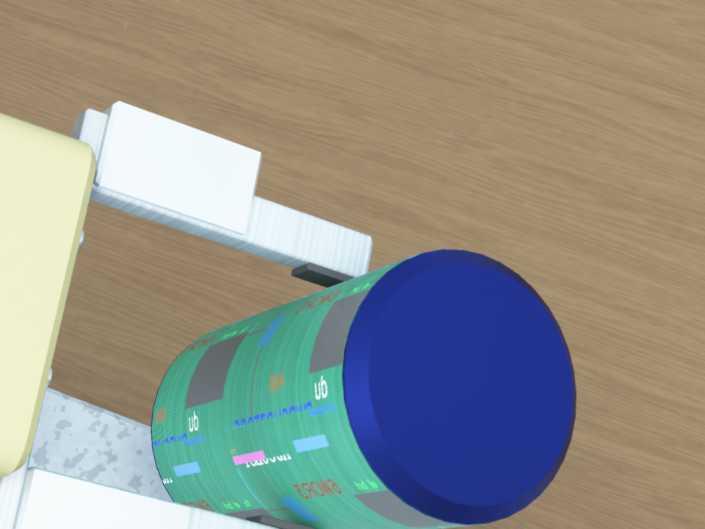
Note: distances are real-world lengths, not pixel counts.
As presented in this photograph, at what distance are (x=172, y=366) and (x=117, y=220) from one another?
1.006m

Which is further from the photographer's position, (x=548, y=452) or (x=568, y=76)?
(x=568, y=76)

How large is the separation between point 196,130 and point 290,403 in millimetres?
78

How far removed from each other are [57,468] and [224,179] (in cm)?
15.0

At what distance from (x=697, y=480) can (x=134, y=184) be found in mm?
1011

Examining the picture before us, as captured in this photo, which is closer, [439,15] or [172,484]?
[172,484]

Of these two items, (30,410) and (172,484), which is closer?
(30,410)

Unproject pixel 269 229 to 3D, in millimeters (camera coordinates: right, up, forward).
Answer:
(-22, 9, 432)

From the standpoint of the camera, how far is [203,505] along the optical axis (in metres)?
0.456

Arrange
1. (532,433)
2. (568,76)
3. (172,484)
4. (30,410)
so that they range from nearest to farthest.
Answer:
(30,410)
(532,433)
(172,484)
(568,76)

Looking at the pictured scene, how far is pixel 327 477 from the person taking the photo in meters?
0.392

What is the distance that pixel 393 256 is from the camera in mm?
1444

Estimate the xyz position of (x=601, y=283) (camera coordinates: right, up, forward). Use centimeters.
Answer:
(21.7, -1.6, 142.8)

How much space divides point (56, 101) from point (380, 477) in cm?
120.0

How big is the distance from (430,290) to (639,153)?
3.711ft

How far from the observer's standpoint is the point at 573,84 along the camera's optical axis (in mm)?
1520

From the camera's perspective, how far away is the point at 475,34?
5.076 ft

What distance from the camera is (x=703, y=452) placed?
1356mm

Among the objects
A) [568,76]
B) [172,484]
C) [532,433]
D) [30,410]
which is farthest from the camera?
[568,76]

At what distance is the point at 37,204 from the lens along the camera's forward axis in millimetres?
378

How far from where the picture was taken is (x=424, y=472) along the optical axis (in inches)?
14.77

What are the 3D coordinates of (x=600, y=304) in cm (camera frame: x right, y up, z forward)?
(21.5, -3.5, 141.9)

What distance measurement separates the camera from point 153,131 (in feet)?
1.372
